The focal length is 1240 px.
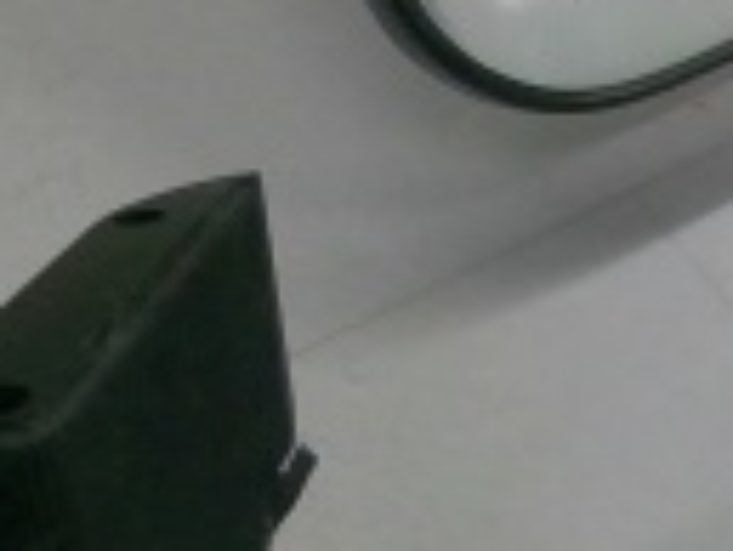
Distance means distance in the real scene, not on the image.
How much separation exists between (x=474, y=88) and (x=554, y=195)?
0.115ft

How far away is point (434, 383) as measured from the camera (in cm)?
18.3

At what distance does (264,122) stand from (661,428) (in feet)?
0.286

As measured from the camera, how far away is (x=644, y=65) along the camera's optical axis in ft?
0.583

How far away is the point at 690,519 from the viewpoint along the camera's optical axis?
163 mm

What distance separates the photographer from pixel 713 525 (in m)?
0.162

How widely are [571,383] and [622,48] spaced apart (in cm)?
4.9

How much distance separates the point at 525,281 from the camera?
0.192 m

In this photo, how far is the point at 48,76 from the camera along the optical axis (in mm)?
230

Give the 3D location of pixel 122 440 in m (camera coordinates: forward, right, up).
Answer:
(0.082, -0.014, -0.010)

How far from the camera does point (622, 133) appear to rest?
208 millimetres

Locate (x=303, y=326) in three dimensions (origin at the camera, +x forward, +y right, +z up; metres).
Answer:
(0.192, -0.008, -0.008)

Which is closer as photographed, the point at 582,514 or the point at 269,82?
the point at 582,514

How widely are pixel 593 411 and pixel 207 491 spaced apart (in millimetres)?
94

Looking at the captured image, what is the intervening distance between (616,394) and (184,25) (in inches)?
4.20

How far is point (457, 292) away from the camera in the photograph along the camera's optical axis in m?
0.192

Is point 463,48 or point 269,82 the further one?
point 269,82

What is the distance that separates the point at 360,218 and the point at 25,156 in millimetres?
55

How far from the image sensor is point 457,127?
0.213m

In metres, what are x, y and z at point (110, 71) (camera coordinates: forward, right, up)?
(0.229, -0.041, 0.034)
